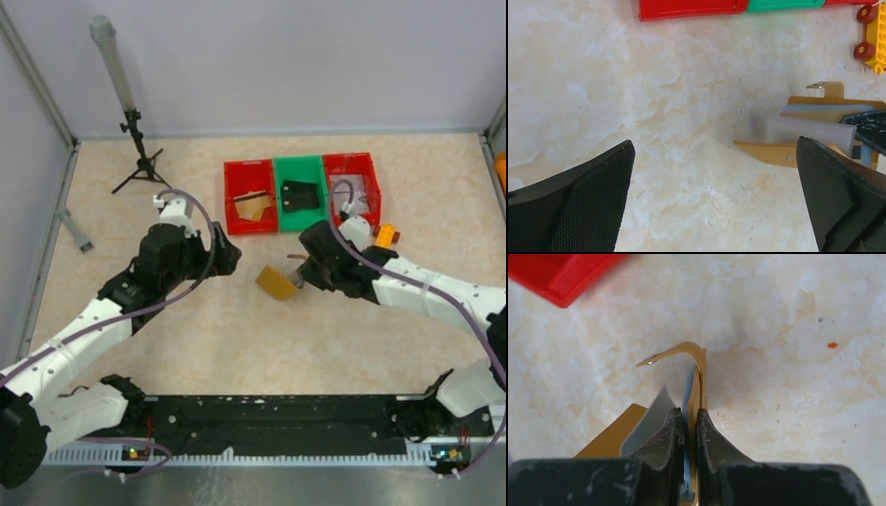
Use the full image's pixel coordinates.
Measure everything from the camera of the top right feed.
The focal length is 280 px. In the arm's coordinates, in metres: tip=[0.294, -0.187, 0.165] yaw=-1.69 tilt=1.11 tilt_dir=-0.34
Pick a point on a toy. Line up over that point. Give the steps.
Toy: at (876, 36)
Spot straight below the gripper: (658, 153)
Offset right in the image ≈ 0.310 m
Offset up in the image ≈ 0.178 m
Image right, in the arm's axes = (cos(yaw), sin(yaw)) = (cos(-1.69), sin(-1.69)) = (-0.119, -0.993)
Image up, in the arm's axes = (-sin(yaw), cos(yaw)) = (0.993, -0.119)
Move = offset right * image right + offset up * image up = 0.310 * (-0.119, -0.993) + 0.178 * (0.993, -0.119) = (0.140, -0.329) m
Goal = tip + move = (0.294, -0.187) + (0.140, -0.329) = (0.434, -0.516) m
Distance to move = sqrt(0.140^2 + (-0.329)^2) = 0.358 m
Lined up to begin with (within 0.02 m)? 0.358 >= 0.02, so no
